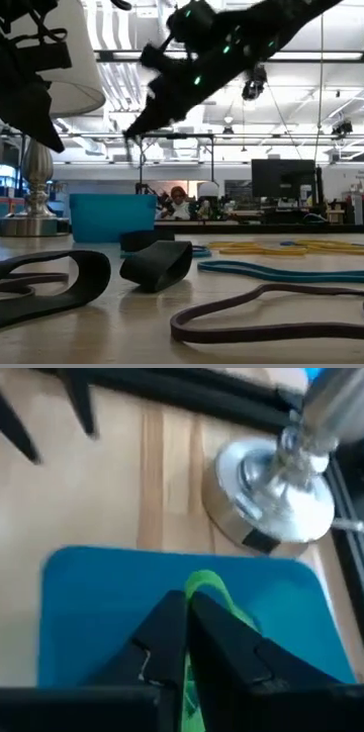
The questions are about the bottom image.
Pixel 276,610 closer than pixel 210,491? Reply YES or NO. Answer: YES
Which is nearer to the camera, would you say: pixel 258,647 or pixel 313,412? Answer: Pixel 258,647
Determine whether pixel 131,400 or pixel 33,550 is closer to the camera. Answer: Pixel 33,550
